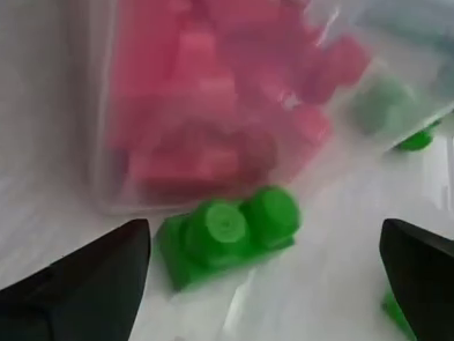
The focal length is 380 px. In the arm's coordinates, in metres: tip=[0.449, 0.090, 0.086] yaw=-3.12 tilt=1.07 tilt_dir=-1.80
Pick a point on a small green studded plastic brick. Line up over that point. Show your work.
Small green studded plastic brick: at (213, 239)
Where the gripper would land: (175, 321)
Error right in the picture ≈ 0.001 m
Error up in the picture ≈ 0.023 m
Picture right, in the arm's axes = (cos(yaw), sin(yaw)) = (cos(-3.12), sin(-3.12)) = (-1.000, -0.022)
Picture up, in the arm's axes = (-sin(yaw), cos(yaw)) = (0.022, -1.000)
Move = error right · picture right + error up · picture up = 0.001 · (-1.000, -0.022) + 0.023 · (0.022, -1.000) = (0.000, -0.023) m
Goal = tip + move = (0.449, 0.090) + (0.000, -0.023) = (0.449, 0.067) m
Distance to move = √(0.000² + (-0.023)²) = 0.023 m
Lined up before the move (within 0.02 m)? 0.023 ≥ 0.02, so no
